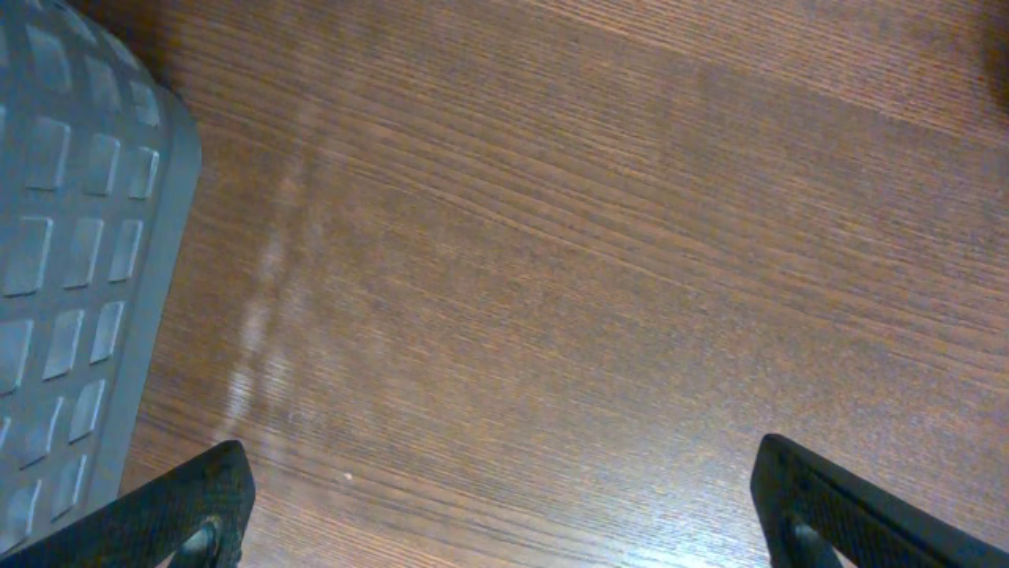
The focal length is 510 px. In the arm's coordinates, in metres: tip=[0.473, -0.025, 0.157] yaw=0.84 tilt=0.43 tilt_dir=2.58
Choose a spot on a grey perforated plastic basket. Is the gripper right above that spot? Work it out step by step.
Grey perforated plastic basket: pixel (100, 156)
Spot straight below the gripper: (527, 340)
Gap right in the picture ≈ -0.155 m
Gap up in the picture ≈ 0.077 m
Picture right, in the arm's axes = (cos(yaw), sin(yaw)) = (cos(0.84), sin(0.84)) = (0.667, 0.745)
Picture up, in the arm's axes = (-sin(yaw), cos(yaw)) = (-0.745, 0.667)
Move = gap right * picture right + gap up * picture up = -0.155 * (0.667, 0.745) + 0.077 * (-0.745, 0.667) = (-0.161, -0.064) m
New position = tip + move = (0.473, -0.025) + (-0.161, -0.064) = (0.312, -0.089) m
Length of the move = sqrt((-0.161)^2 + (-0.064)^2) = 0.173 m
Lined up (within 0.02 m)? 0.173 >= 0.02, so no
